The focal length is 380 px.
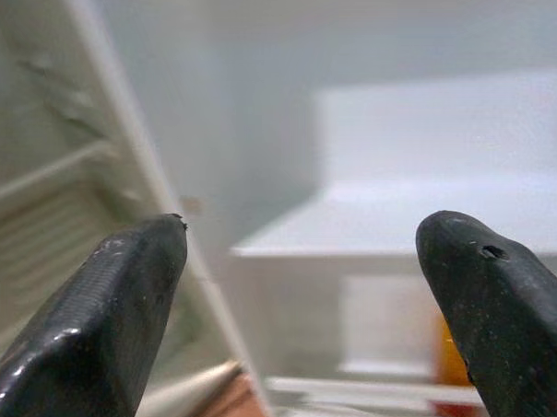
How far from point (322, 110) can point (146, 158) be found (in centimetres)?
13.3

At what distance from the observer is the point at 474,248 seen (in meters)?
0.07

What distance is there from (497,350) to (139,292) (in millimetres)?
67

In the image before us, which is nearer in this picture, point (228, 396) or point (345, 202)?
point (345, 202)

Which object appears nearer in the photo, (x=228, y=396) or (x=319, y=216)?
(x=319, y=216)

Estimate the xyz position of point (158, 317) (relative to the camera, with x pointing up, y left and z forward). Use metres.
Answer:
(-0.023, 0.026, 0.081)

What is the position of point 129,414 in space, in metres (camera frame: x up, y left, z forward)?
(-0.039, 0.028, 0.069)

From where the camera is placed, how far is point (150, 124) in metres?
0.23

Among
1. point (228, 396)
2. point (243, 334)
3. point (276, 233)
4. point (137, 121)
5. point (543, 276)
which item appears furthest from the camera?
point (228, 396)

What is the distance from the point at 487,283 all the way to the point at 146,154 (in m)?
0.21

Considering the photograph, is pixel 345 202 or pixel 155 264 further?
pixel 345 202

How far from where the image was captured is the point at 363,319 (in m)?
0.46

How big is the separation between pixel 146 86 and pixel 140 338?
0.19 m

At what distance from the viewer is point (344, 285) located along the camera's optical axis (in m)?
0.42

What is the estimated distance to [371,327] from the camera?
0.47 metres

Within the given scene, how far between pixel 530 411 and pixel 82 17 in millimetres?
228

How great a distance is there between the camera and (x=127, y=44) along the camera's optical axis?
8.06 inches

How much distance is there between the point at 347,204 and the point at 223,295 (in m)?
0.14

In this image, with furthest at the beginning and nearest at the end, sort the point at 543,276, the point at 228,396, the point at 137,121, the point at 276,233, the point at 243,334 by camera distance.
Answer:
the point at 228,396 > the point at 243,334 > the point at 276,233 > the point at 137,121 > the point at 543,276

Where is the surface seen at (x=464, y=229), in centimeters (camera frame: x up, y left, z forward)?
(-0.5, -4.2, 8.3)

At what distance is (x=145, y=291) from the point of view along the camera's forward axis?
0.07 m

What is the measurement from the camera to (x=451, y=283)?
8.4 centimetres

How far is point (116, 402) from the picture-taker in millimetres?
64
